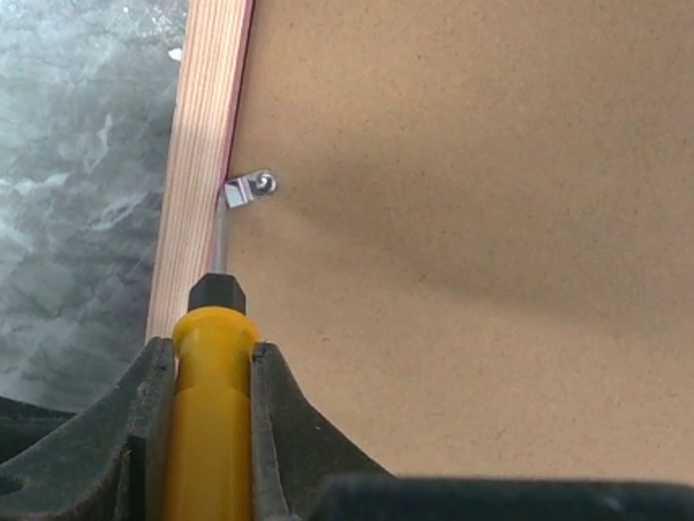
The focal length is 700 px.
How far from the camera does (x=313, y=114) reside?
19.7 centimetres

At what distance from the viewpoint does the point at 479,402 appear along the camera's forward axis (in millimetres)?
220

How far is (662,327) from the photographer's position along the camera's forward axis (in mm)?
212

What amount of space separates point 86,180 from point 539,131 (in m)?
0.135

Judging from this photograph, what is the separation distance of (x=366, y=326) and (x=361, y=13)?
0.089 metres

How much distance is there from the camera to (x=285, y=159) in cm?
20.1

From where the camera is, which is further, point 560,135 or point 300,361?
point 300,361

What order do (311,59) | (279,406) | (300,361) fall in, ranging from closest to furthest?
(279,406)
(311,59)
(300,361)

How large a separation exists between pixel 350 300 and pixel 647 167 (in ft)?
0.287

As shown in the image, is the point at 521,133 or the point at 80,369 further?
the point at 80,369

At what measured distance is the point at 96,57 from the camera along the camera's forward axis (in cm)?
20.4

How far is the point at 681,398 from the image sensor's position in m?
0.218

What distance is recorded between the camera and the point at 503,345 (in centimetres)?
21.5

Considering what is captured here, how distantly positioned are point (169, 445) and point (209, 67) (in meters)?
0.114

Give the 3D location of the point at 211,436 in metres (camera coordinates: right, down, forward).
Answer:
(-0.022, 0.028, 0.110)

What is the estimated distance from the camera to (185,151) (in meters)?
0.192

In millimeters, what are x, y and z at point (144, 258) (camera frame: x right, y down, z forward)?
(-66, -1, 221)

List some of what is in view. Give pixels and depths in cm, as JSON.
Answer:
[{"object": "backing board", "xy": [550, 285], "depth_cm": 20.9}, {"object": "clip", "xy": [248, 188], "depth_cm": 20.2}]
